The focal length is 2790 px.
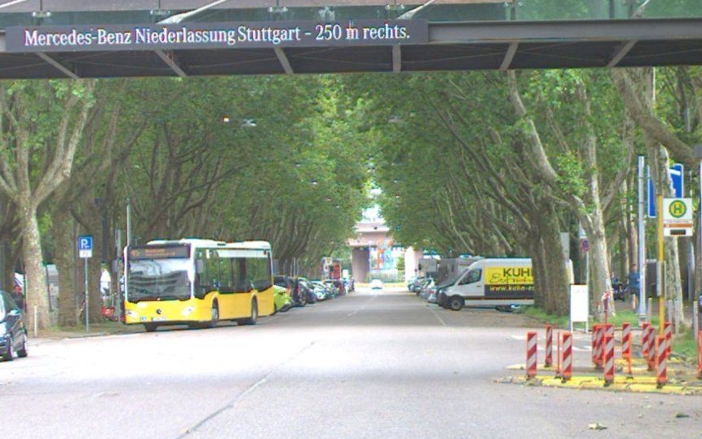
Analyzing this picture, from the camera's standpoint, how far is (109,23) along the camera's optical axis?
40.5 metres

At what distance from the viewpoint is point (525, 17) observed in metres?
40.6

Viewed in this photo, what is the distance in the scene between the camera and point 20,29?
40.5m

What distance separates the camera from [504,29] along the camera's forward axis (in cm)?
3991

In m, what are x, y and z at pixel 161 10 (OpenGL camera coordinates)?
(-2.73, 3.01, -40.63)

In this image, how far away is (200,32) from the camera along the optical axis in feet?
131

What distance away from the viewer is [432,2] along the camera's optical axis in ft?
133

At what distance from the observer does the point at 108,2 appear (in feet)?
133

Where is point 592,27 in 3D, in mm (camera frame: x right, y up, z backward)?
(3448, 2723, -39917)

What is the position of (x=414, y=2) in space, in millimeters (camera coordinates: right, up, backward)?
(919, 3106, -40521)

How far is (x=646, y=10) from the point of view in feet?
133

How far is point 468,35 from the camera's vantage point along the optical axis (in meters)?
39.9
